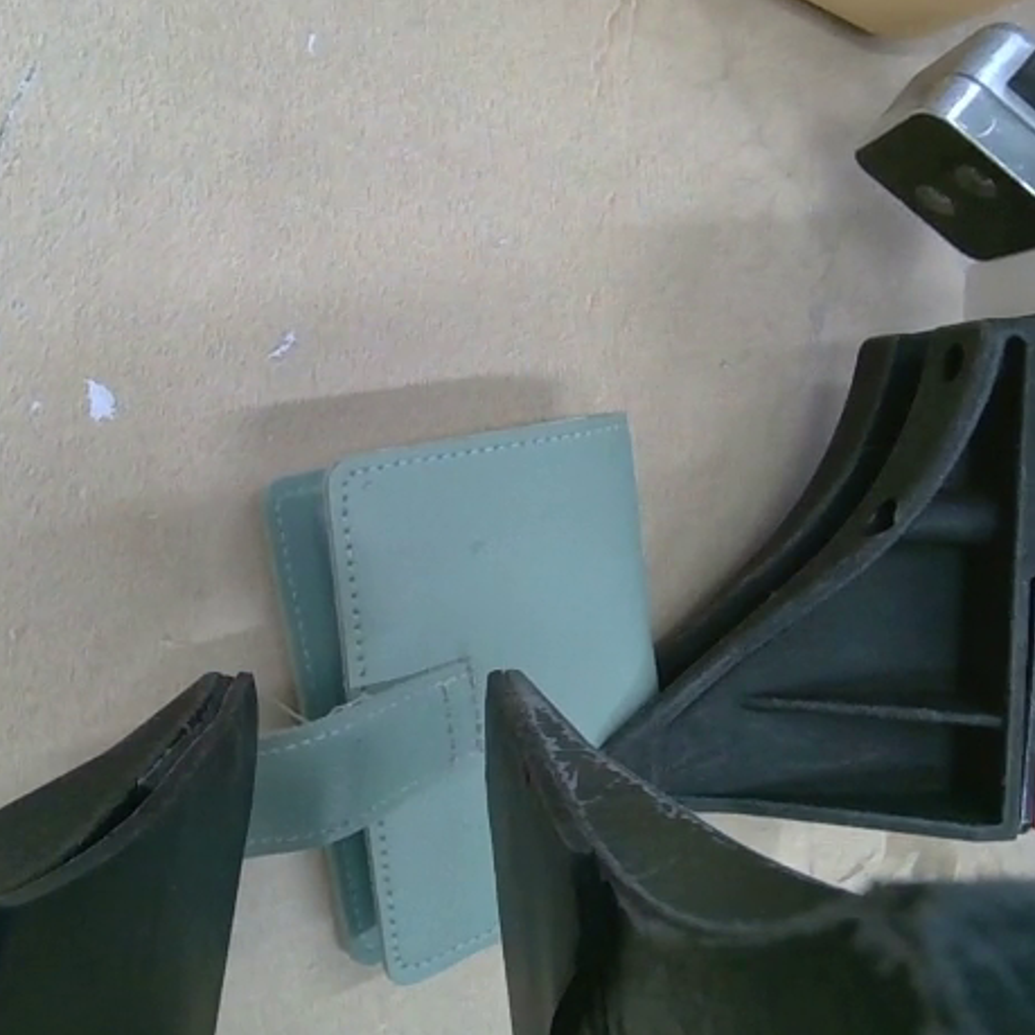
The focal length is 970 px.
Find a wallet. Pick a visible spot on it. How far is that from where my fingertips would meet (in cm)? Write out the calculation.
Where the fingertips would meet: pixel (366, 694), depth ~ 14.8 cm
Wallet: pixel (454, 544), depth ~ 18.2 cm
Forward = object depth - fingertip depth = 18.2 - 14.8 = 3.4 cm
Right of the fingertips ~ 1.5 cm
Down from the fingertips ~ -2.2 cm
Distance = sqrt(forward**2 + right**2 + down**2) = sqrt(3.4**2 + 1.5**2 + (-2.2)**2) = 4.3 cm
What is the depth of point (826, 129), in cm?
25.6
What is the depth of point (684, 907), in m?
0.063
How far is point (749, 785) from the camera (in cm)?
20.6
